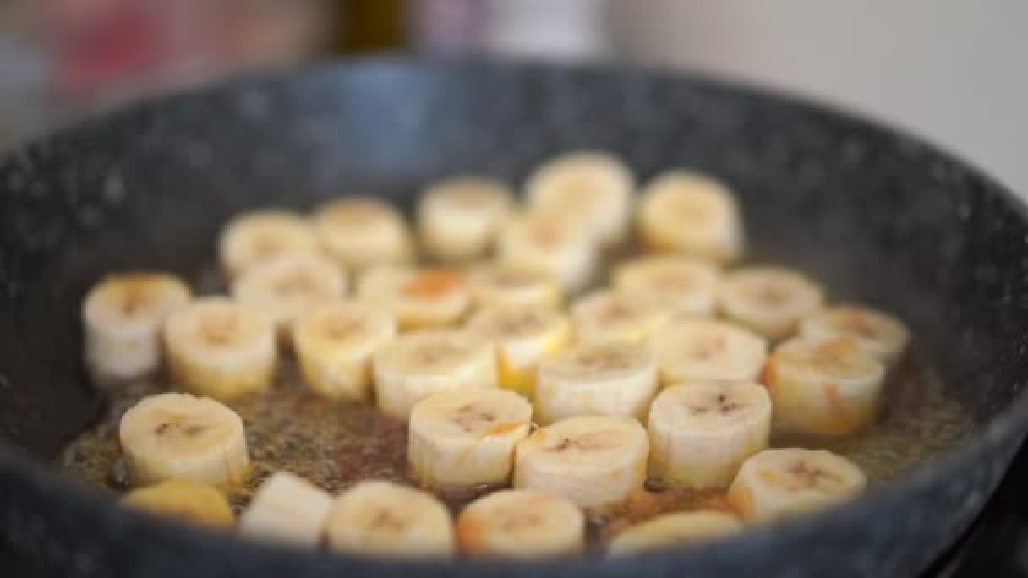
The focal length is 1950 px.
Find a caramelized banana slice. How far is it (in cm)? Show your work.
Pixel: (793, 484)
Endpoints: (729, 492), (863, 474)
Size in the image = sqrt((863 - 729)^2 + (492 - 474)^2) = 135 px
True size: about 3.1 cm
Distance from the camera = focal length * true size / size in the image = 1950 * 3.1 / 135 = 44.8 cm
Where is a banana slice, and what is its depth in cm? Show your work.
Pixel: (673, 531)
Endpoints: (607, 545), (738, 519)
Size in the image = sqrt((738 - 607)^2 + (545 - 519)^2) = 134 px
True size: about 3.0 cm
Distance from the camera = focal length * true size / size in the image = 1950 * 3.0 / 134 = 43.7 cm
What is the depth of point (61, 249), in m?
0.554
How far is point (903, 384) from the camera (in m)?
0.526
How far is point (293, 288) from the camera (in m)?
0.564
